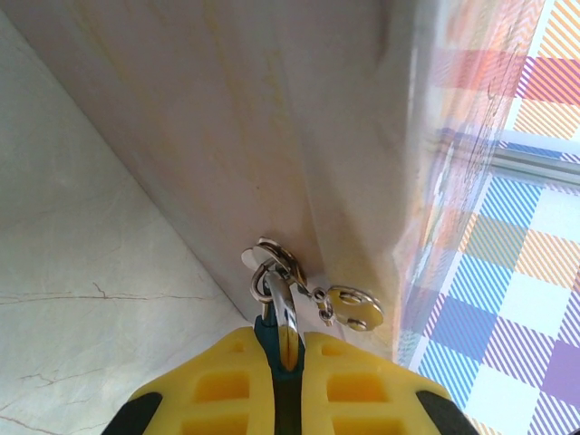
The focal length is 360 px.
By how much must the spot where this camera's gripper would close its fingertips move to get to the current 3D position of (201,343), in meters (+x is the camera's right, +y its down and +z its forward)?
(-0.041, 0.025, 0.078)

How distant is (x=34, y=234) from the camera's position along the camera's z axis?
0.091m

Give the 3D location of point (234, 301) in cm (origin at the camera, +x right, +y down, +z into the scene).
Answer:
(-2.5, 4.1, 17.7)

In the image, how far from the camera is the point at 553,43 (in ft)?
1.514

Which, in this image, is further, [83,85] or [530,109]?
[530,109]

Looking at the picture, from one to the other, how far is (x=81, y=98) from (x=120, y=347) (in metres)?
0.087

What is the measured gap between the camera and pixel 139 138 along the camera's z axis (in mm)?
88

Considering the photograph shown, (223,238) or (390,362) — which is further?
(223,238)

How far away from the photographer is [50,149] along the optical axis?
88 millimetres

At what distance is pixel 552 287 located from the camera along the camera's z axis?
612 millimetres

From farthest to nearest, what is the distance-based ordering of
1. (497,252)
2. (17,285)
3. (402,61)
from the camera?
(497,252) → (17,285) → (402,61)

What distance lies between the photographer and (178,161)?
87mm

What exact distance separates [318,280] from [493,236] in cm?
70.2

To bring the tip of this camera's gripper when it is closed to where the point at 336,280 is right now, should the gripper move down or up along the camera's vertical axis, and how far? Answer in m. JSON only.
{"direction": "up", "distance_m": 0.020}

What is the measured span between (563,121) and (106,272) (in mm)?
709

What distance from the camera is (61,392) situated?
0.113 metres

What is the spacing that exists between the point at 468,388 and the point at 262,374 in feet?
2.195

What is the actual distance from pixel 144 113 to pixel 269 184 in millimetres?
32

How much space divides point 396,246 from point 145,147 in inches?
2.55

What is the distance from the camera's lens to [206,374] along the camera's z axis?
0.070 metres

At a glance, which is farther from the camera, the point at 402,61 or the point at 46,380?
the point at 46,380

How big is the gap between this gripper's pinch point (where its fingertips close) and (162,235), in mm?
64

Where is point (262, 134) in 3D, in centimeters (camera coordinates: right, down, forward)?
(-0.4, -1.5, 6.3)

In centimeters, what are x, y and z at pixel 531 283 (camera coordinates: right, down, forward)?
(43.8, 11.5, 62.5)

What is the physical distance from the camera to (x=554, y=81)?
51.2cm

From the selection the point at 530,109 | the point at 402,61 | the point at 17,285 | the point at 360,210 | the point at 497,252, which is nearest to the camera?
the point at 402,61

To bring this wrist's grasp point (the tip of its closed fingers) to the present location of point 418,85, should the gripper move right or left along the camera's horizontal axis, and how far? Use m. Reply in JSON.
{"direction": "right", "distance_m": 0.016}
